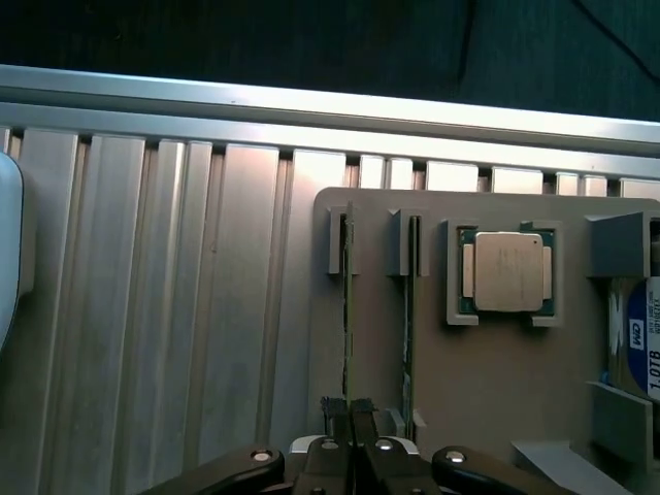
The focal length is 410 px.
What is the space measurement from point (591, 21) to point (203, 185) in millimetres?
1400

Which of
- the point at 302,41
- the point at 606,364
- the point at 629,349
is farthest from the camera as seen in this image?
the point at 302,41

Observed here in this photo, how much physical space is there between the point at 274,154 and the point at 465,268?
12.7 centimetres

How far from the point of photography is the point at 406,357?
21.2 centimetres

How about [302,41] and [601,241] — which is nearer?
[601,241]

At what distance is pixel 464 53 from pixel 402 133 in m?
1.035

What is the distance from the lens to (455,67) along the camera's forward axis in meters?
1.127

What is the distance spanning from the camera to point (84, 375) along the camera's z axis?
230mm

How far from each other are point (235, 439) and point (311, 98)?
0.204 metres

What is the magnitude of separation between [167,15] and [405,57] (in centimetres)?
66.4

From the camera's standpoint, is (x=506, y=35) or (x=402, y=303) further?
(x=506, y=35)

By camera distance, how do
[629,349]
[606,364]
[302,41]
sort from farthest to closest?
[302,41] > [606,364] > [629,349]

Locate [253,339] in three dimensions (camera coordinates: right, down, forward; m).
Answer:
(-0.044, 0.050, 0.233)

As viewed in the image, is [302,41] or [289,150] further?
[302,41]

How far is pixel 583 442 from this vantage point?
0.745 feet

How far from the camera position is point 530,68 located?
114.2 centimetres

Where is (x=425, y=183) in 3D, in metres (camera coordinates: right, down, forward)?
(0.058, -0.042, 0.244)

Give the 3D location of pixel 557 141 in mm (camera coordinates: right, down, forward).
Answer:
(140, -68, 247)

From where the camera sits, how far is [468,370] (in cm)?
22.7

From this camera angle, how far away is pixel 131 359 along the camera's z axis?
231 mm

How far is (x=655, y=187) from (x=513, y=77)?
1.050m

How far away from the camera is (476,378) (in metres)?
0.227

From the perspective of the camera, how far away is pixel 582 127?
247 millimetres
